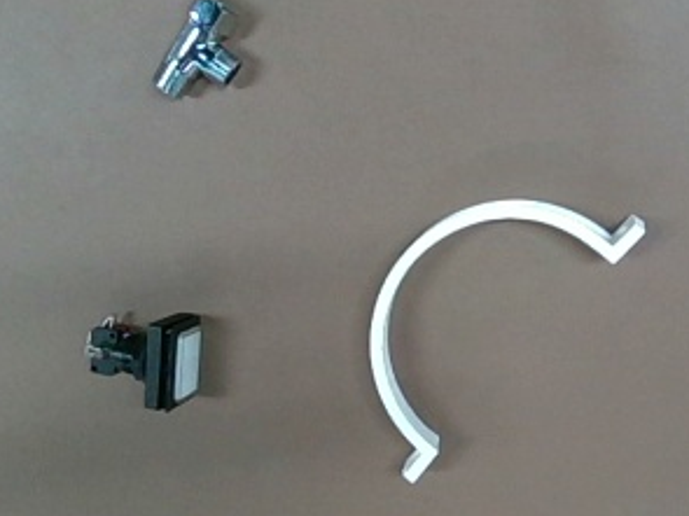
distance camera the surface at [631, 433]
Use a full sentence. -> The scene depth at the surface at [631, 433] is 51.5 cm.
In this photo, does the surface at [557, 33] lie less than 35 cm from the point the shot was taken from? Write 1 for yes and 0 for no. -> 0
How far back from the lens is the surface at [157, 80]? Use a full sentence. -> Looking through the camera, the surface at [157, 80] is about 51.3 cm away.
